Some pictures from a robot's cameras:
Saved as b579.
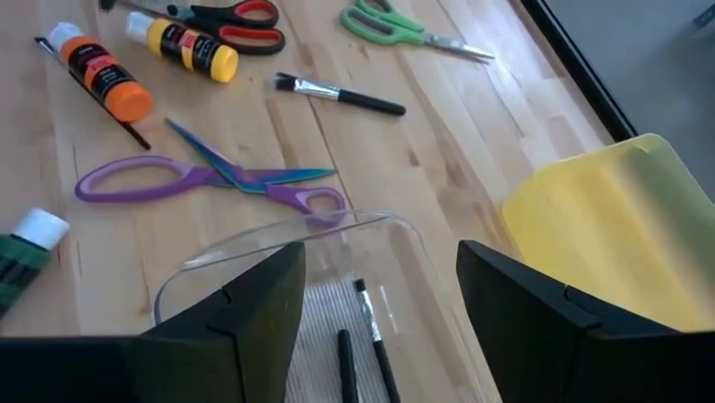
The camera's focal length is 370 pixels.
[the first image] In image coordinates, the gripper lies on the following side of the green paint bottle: right.
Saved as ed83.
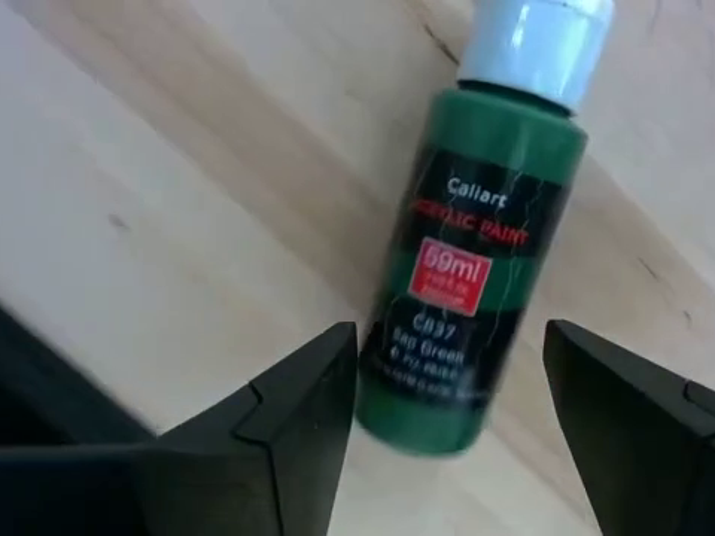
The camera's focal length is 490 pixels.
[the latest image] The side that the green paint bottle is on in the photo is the right.
